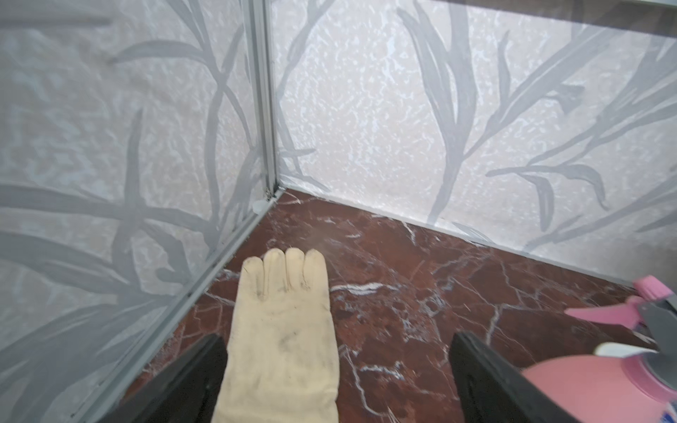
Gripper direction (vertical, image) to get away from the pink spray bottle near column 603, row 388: up.
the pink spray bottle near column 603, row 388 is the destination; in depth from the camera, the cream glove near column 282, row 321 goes closer
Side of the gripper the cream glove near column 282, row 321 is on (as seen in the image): left
